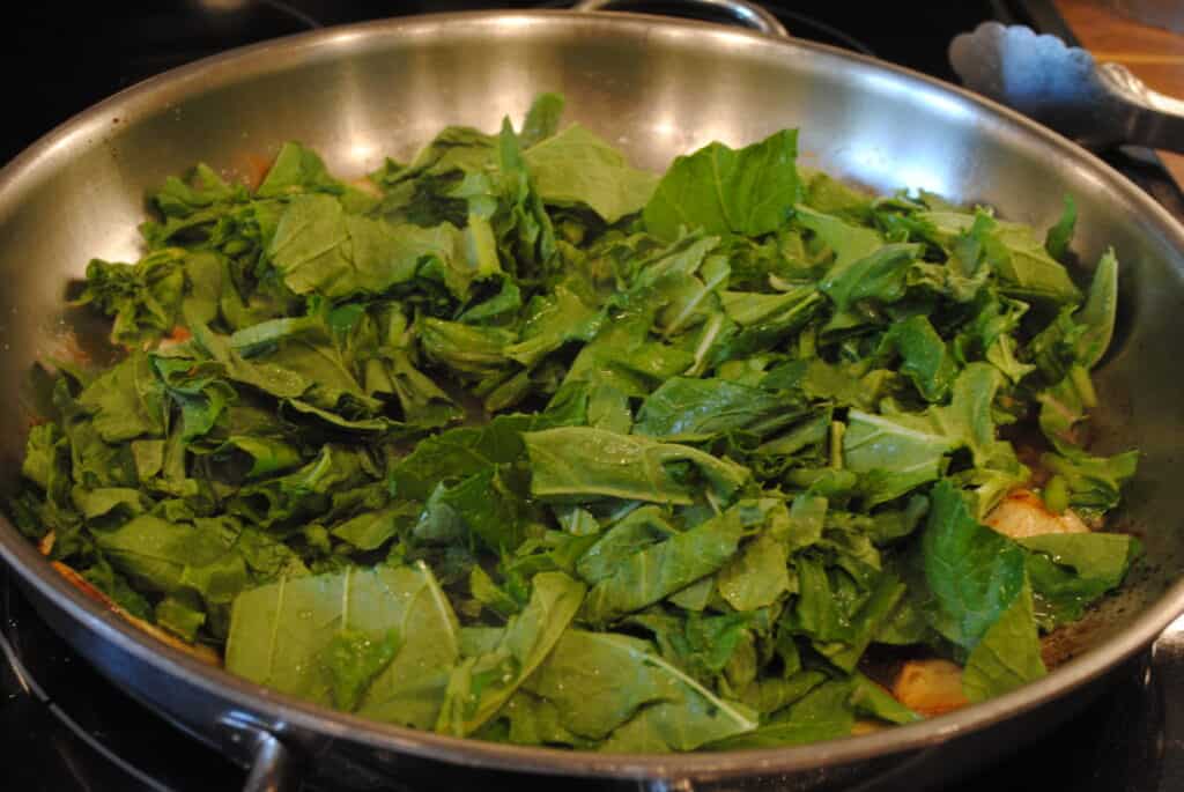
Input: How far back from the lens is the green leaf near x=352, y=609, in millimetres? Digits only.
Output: 344
